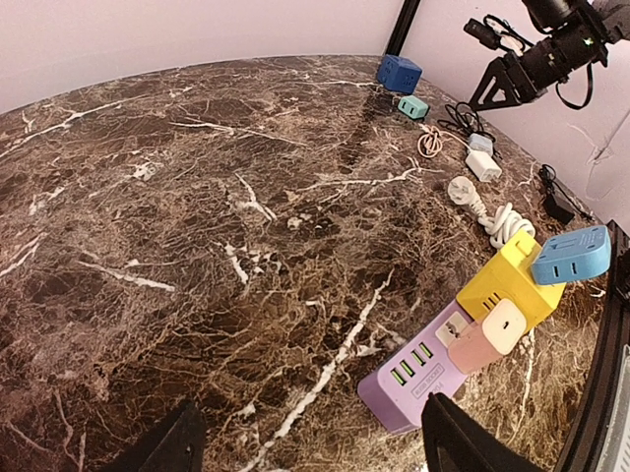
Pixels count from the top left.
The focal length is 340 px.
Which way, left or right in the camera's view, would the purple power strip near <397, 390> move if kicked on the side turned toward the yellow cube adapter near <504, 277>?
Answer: left
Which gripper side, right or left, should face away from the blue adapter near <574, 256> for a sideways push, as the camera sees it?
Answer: left
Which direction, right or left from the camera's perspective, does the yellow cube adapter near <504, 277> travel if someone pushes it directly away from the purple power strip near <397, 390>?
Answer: right
